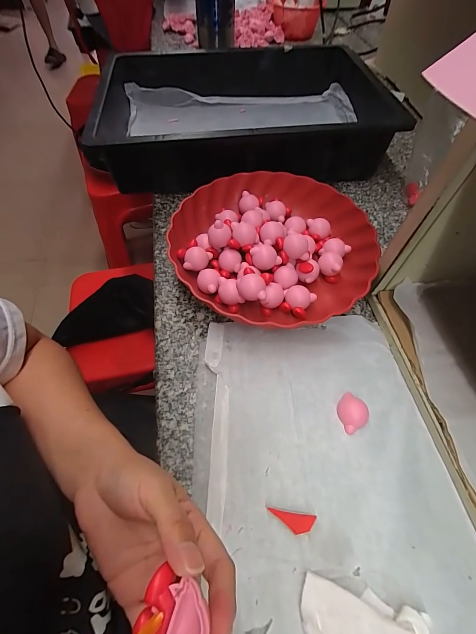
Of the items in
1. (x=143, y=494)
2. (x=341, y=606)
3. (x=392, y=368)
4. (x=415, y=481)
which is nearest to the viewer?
(x=143, y=494)

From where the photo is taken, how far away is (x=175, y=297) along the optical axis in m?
0.36

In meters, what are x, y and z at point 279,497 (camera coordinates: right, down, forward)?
(0.034, 0.151, 0.251)

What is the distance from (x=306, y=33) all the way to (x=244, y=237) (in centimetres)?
94.9

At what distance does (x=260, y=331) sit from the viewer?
0.33m

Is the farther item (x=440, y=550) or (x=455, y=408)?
(x=455, y=408)

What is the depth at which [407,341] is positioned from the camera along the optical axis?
31.3cm

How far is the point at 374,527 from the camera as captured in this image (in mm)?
242

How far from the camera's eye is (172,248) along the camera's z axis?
0.34 metres

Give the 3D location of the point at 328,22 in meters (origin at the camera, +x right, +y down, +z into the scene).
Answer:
(0.307, -1.000, 0.996)

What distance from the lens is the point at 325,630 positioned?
0.674 ft

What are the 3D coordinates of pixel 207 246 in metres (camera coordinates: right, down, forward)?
(-0.039, -0.089, 0.370)

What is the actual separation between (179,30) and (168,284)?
95.3 cm

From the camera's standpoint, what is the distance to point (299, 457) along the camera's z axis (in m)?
0.27

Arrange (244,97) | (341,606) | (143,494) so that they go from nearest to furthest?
(143,494)
(341,606)
(244,97)

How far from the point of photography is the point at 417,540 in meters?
0.24

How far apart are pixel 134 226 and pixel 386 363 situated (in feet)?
4.90

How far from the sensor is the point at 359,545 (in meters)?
0.24

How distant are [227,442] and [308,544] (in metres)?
0.10

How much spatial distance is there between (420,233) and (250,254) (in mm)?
166

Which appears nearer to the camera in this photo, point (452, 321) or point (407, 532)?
point (407, 532)

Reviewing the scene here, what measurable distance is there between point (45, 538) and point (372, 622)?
0.728 ft
